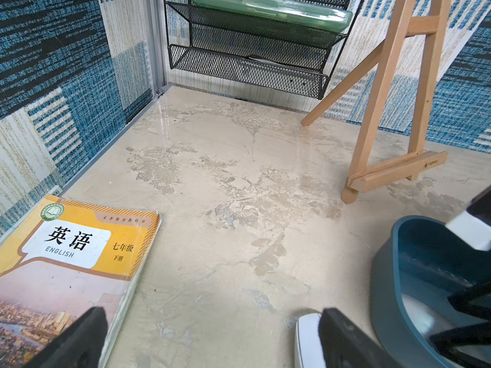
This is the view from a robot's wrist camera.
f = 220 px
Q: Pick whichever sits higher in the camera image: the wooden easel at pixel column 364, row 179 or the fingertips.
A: The wooden easel at pixel column 364, row 179
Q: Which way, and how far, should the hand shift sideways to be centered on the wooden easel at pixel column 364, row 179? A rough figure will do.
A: 21 cm to the right
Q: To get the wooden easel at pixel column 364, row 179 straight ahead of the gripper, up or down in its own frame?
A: Down
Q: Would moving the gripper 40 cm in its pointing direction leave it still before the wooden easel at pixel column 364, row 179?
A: Nope
